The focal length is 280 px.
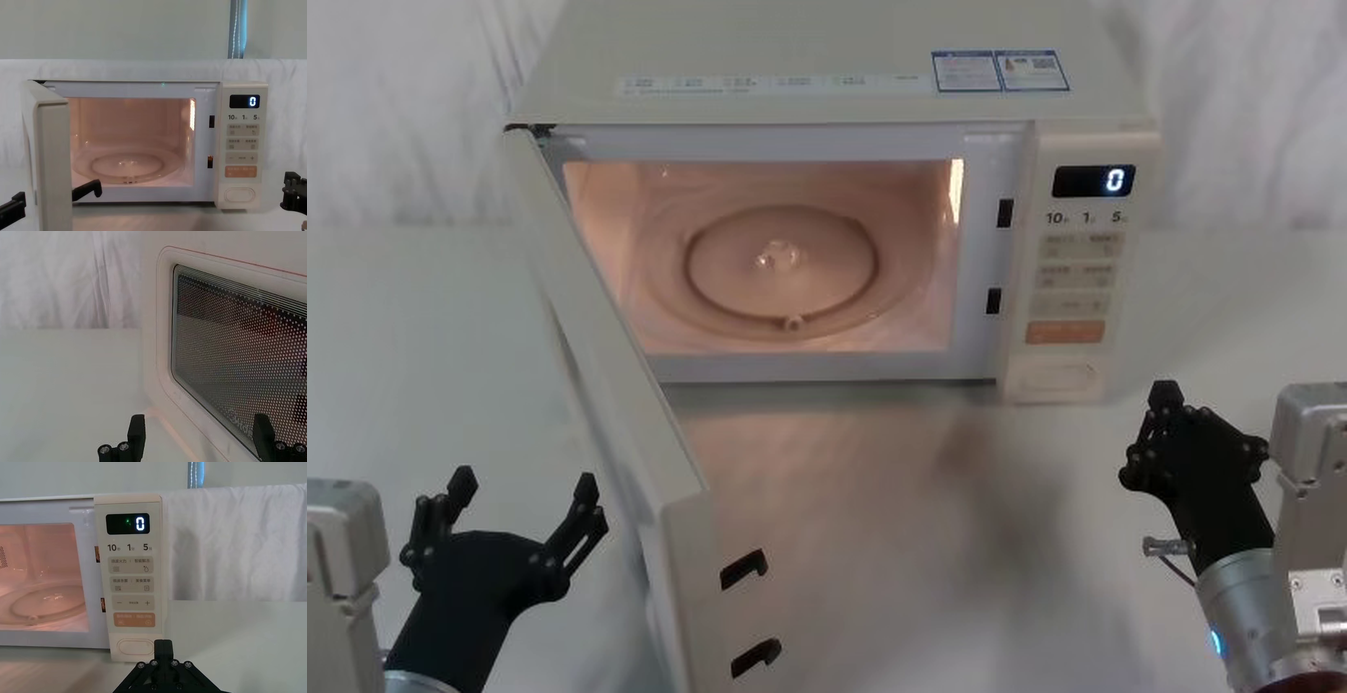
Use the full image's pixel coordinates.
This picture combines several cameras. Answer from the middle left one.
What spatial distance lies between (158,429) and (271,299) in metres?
0.233

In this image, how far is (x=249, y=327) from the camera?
0.194 m

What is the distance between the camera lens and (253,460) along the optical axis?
0.211 meters

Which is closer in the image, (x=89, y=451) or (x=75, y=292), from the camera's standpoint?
(x=89, y=451)

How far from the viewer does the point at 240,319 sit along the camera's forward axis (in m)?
0.199

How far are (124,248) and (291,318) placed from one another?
21.31 inches

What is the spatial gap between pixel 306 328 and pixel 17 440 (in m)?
0.339

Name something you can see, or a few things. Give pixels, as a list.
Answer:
- dot-screened dark glass window (294,384)

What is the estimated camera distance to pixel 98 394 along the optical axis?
16.71 inches

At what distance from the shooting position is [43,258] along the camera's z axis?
651 millimetres

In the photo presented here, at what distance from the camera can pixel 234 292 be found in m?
0.195

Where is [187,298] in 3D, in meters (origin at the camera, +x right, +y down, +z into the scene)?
(0.031, -0.044, 0.252)

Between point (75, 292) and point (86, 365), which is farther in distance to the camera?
point (75, 292)

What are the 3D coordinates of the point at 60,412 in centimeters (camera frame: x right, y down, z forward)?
(-12.4, 8.7, 39.3)

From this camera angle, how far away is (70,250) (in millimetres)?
642

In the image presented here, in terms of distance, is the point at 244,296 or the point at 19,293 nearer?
the point at 244,296

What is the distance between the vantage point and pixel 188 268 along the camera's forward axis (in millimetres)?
237

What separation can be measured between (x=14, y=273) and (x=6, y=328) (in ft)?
0.459
